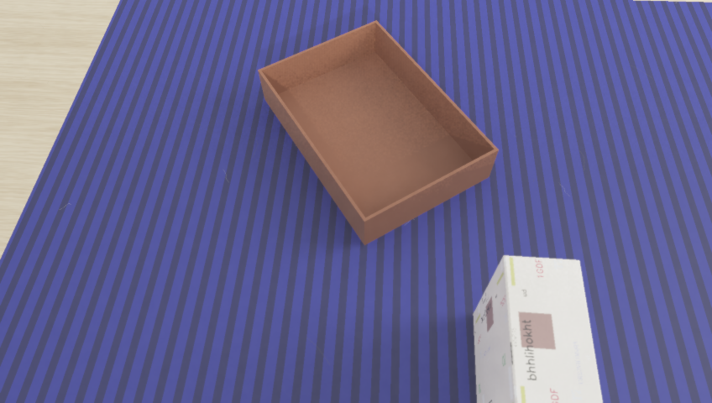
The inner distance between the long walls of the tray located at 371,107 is 100 mm.
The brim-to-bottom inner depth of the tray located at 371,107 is 30 mm.
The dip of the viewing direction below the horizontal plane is 58 degrees.
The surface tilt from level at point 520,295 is 0 degrees.
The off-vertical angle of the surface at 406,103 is 90 degrees.
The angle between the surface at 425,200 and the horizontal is 90 degrees.
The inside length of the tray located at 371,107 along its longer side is 148 mm.
